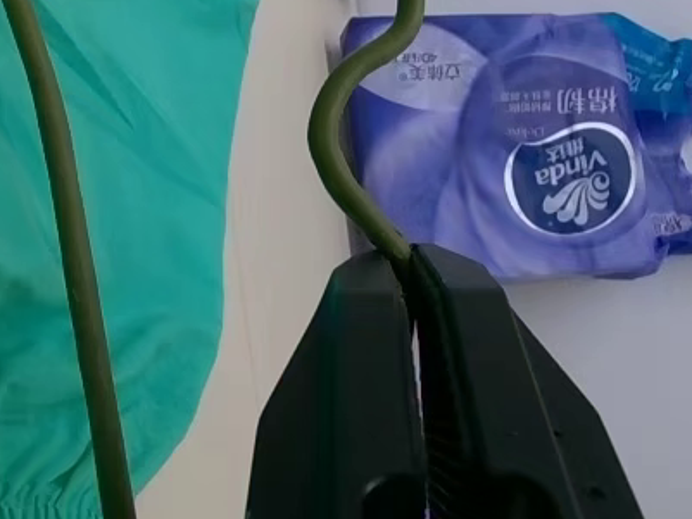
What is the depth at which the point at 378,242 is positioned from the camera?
9.6cm

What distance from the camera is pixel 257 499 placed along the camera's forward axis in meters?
0.063

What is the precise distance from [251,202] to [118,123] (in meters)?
0.133

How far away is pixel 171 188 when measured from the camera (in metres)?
0.276

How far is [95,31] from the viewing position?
0.792 ft

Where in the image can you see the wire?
(47, 102)

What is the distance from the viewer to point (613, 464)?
0.217 ft

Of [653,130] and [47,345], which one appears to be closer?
[47,345]

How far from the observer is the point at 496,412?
0.066 meters

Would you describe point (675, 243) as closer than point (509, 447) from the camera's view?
No

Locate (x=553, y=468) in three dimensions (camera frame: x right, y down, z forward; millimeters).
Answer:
(18, 19, 63)

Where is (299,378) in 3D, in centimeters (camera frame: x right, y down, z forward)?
(-0.5, 1.2, 7.2)

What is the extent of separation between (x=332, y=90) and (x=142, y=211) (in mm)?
165

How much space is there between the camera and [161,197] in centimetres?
26.6

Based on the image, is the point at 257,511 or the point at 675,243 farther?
the point at 675,243

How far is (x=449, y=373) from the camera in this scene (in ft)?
0.234

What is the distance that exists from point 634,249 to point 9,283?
54.7cm

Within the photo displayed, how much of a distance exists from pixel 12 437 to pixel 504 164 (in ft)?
1.577
